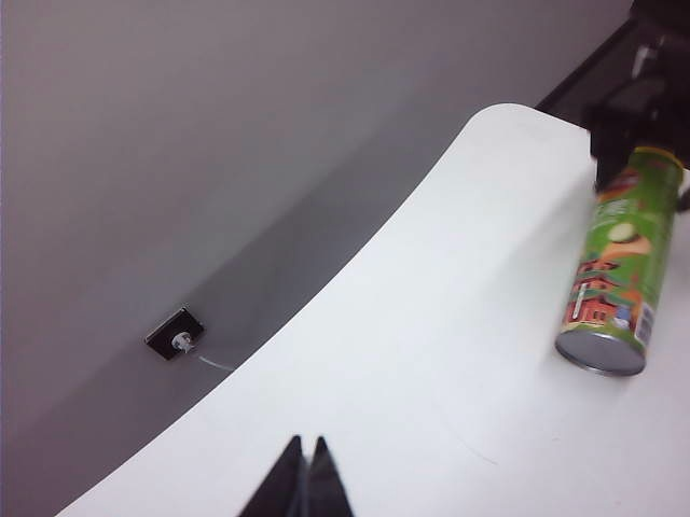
How far does the surface at <666, 346> lie from the point of view of this shot, in centimeters? Format: JSON
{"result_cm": 42.7}

How far does the can seen at <620, 276> lie from the point of view of this shot, in centimeters? Format: JSON
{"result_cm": 40.1}

How far does the surface at <562, 42> lie from the point of view of this shot, in centimeters? Format: JSON
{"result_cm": 141.8}

How far does the surface at <415, 280> lie from the point of view of this shot, in centimeters? Format: JSON
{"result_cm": 51.3}

